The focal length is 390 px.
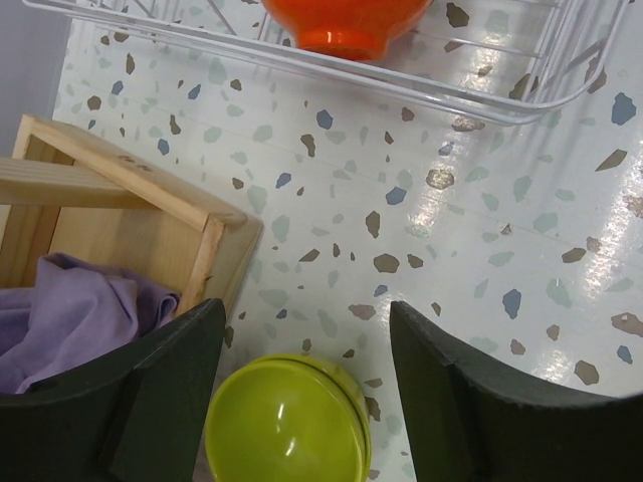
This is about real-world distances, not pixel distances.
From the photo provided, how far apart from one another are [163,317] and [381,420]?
0.19 metres

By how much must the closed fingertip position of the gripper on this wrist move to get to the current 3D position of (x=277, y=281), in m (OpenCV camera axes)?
(-0.033, 0.006, 0.173)

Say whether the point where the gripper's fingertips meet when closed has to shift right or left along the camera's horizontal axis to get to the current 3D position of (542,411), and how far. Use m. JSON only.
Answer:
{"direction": "right", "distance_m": 0.035}

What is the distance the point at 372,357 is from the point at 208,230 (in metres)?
0.15

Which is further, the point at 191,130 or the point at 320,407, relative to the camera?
the point at 191,130

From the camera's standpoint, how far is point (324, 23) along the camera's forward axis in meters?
0.20

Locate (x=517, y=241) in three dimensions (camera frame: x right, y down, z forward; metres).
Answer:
(0.126, -0.002, 0.258)

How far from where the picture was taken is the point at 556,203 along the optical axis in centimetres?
24.9

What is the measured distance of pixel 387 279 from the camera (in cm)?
28.9

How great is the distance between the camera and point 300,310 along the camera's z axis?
314 mm

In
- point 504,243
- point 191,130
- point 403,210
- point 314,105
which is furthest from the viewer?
point 191,130

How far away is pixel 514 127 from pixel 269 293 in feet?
0.72

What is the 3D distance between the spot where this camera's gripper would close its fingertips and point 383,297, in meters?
0.15

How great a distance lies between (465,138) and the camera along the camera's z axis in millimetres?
266

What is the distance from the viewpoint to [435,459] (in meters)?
0.09

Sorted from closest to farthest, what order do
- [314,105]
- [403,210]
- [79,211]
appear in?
[403,210] < [314,105] < [79,211]

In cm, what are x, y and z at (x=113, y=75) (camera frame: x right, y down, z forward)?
(-20.7, -16.2, 37.3)

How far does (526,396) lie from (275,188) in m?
0.27

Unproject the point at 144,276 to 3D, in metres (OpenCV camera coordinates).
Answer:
(-0.170, 0.030, 0.360)

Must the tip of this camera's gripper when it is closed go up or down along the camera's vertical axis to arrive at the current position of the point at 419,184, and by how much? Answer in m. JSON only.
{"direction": "up", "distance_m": 0.067}

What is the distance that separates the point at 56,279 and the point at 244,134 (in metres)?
0.18

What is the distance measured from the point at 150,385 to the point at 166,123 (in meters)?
0.32

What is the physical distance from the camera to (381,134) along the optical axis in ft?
0.94

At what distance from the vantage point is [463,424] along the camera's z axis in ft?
0.24

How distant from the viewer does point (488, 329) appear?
0.27 metres

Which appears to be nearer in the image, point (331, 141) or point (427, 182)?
point (427, 182)

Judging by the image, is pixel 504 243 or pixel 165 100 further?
pixel 165 100
